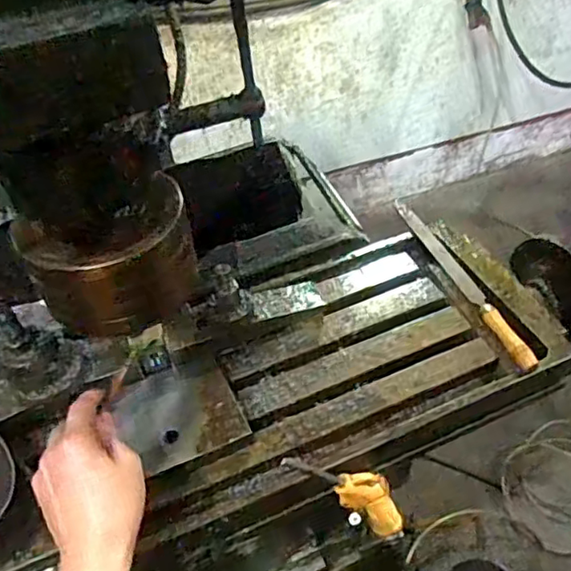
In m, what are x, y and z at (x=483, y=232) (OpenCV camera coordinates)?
(0.765, -0.202, 2.300)

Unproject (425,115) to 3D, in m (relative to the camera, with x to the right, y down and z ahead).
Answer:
(0.477, -0.575, 2.048)

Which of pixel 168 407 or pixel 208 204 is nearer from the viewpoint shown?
pixel 168 407

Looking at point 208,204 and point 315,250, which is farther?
point 208,204

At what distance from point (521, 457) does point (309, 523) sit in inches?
37.69

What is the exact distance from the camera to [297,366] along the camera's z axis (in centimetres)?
60.5

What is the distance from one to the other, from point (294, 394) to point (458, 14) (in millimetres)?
1596

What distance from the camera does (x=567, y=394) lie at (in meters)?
1.569

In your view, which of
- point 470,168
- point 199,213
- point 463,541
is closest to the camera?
point 199,213

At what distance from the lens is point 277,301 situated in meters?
0.600

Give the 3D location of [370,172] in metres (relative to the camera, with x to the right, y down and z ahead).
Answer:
(0.295, -0.391, 2.087)

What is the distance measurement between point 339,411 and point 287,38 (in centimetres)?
135.7

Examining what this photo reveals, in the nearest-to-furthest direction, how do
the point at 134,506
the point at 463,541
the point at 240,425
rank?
the point at 134,506, the point at 240,425, the point at 463,541

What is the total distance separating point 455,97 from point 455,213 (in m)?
0.441

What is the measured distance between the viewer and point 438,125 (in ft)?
6.883

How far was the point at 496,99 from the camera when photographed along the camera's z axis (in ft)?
6.789

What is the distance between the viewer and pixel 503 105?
2096mm

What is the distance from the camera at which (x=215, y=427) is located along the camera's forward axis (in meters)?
0.533

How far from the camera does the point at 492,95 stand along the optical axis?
80.83 inches

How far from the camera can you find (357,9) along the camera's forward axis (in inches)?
66.50

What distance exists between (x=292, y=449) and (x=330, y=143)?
1563mm

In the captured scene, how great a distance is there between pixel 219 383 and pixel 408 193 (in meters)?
1.731

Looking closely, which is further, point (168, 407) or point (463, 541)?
point (463, 541)
